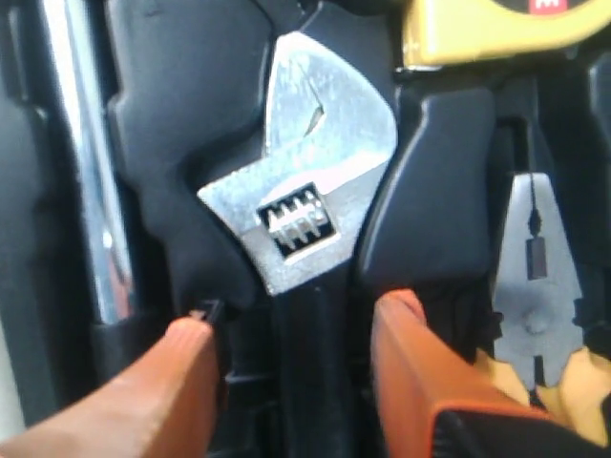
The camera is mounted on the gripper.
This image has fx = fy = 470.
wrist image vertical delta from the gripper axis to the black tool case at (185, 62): 6.6cm up
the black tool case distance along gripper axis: 0.9cm
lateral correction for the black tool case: left
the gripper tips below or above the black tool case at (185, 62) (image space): below
